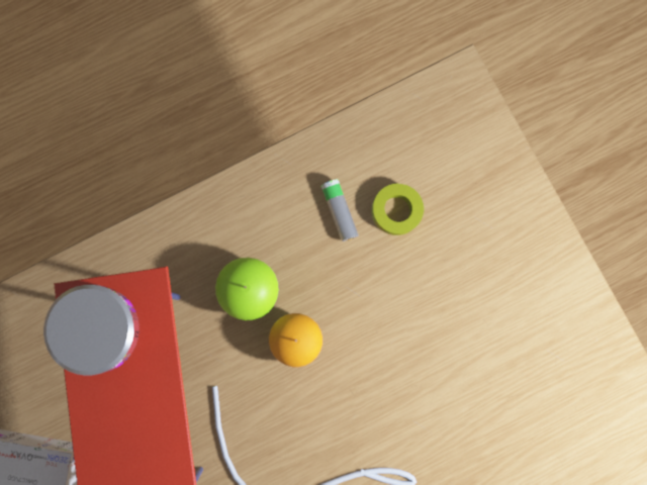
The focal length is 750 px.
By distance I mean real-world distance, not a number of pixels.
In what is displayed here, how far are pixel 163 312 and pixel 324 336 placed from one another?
212 mm

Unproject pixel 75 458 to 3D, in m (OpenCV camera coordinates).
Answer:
(-0.239, 0.208, 0.710)

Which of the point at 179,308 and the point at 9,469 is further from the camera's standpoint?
the point at 179,308

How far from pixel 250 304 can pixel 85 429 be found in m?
0.211

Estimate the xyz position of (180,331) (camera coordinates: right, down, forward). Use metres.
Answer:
(-0.165, 0.104, 0.857)

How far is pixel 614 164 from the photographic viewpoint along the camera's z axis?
1.745 metres

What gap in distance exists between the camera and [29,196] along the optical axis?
1.669 m

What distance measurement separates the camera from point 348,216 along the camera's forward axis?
862mm

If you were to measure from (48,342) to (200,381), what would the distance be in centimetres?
21.3

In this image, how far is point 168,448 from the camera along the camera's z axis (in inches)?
28.16

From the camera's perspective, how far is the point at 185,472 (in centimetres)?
71.4

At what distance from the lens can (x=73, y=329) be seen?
0.688 metres

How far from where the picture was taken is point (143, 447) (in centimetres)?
71.4

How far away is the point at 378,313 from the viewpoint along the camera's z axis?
87.1 centimetres

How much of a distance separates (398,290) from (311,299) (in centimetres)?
10.2

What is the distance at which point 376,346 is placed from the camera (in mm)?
867

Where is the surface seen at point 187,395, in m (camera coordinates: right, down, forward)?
(-0.156, 0.176, 0.849)

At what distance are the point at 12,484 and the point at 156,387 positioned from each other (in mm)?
207

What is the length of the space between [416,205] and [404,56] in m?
0.968

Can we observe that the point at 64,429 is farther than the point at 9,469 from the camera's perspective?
Yes
